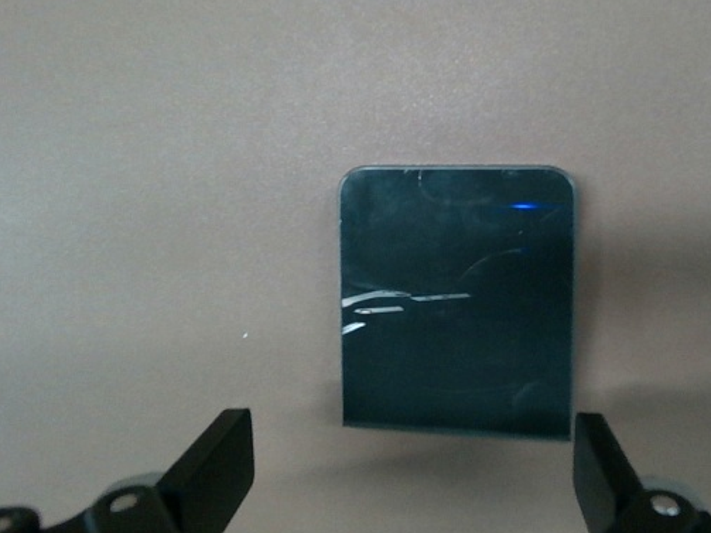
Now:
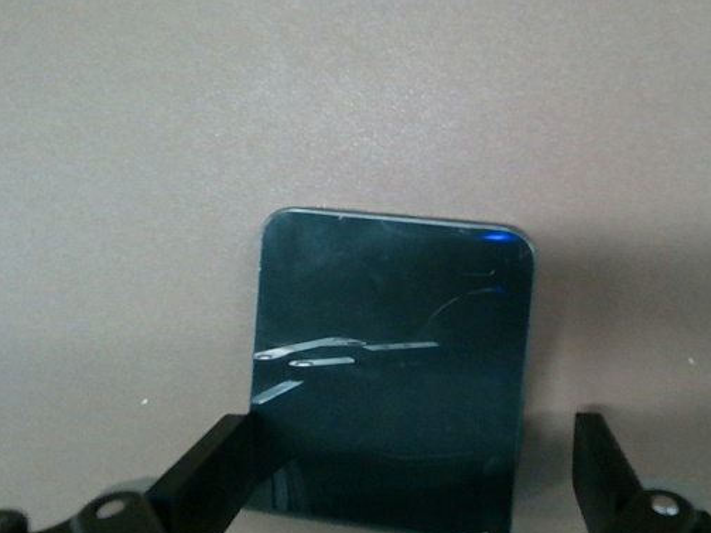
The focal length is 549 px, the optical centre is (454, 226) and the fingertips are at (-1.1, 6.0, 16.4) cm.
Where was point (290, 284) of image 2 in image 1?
[367, 231]
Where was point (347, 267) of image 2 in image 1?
[414, 214]
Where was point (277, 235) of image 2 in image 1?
[353, 190]
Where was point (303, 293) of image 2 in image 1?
[379, 238]
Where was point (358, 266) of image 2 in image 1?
[423, 212]
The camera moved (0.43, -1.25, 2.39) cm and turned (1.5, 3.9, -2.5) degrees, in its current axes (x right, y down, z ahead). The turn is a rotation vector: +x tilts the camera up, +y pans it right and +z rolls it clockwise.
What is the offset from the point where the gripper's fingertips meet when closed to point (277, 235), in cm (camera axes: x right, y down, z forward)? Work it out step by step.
Match in image 1: (353, 190)
Lens distortion: small
Without the rotation = (353, 190) rotated by (-1.5, -3.9, 2.5) degrees = (315, 199)
Shift in x = 315 − 277 = 38 px
Pixels from centre = 315 − 454 = -139 px
Depth = (focal length × move right − pixels from centre × move ahead) ÷ shift = (549 × 0.43 − (-139) × 2.39) ÷ 38 = (236.07 − (-332.21)) ÷ 38 = 568.28 ÷ 38 = 15.0 cm
Right of the camera = (x − centre x) × depth ÷ focal length = (277 − 454) × 15.0 ÷ 549 = -4.8 cm
Down from the camera = (y − centre y) × depth ÷ focal length = (235 − 226) × 15.0 ÷ 549 = 0.2 cm
From the fingertips = (right, down, depth) − fingertips = (-4.8, 0.2, 15.0) − (-1.1, 6.0, 16.4) = (-3.7, -5.8, -1.4) cm
Between the fingers? no
